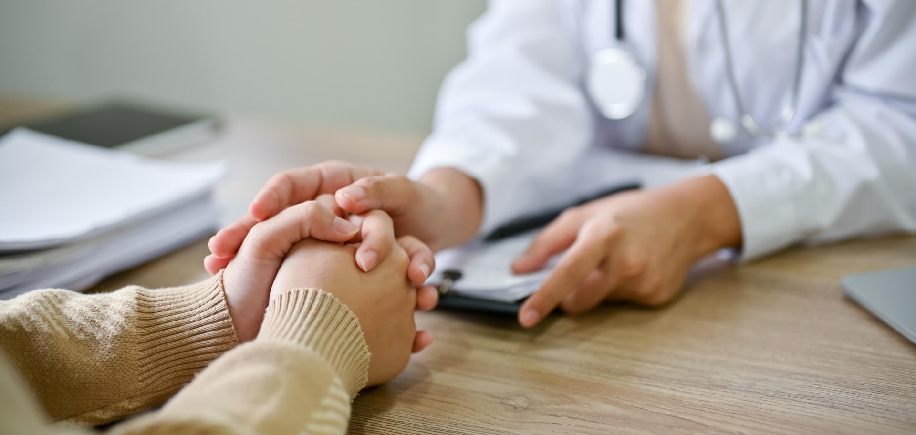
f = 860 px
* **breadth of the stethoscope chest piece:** 51 millimeters
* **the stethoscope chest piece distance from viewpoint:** 759 millimeters
